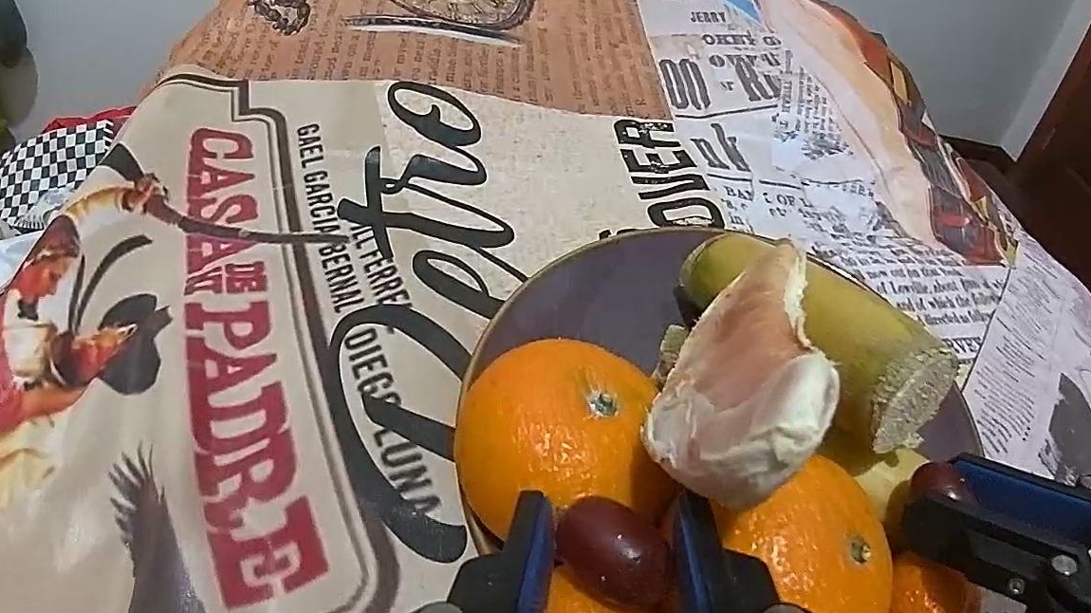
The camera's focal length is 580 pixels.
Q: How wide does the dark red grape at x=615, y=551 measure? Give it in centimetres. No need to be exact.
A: 2 centimetres
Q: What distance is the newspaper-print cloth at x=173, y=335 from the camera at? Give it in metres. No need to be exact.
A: 0.17 metres
